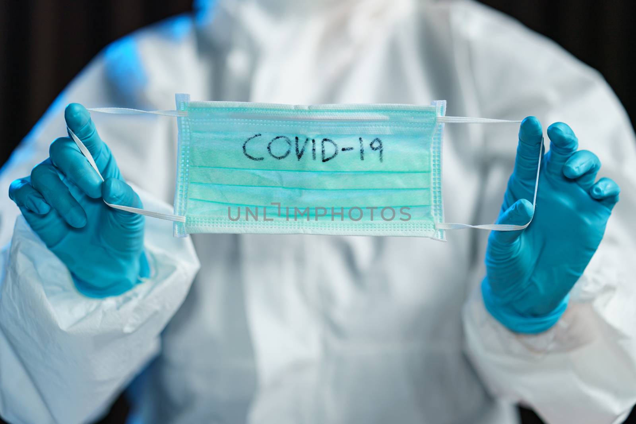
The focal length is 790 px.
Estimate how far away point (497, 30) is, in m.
0.708
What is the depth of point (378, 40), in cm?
71.6
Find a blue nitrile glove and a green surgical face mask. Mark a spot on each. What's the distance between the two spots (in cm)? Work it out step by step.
Blue nitrile glove: at (550, 233), depth ≈ 55.2 cm
Green surgical face mask: at (310, 170), depth ≈ 53.1 cm
Difference across the image ≈ 17.3 cm
Depth difference = 55.2 - 53.1 = 2.1 cm
Distance = √(difference across the image² + depth difference²) = √(17.3² + 2.1²) = 17.4 cm
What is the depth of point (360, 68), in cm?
70.0
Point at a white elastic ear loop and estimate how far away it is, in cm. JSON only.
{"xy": [119, 206], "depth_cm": 51.4}
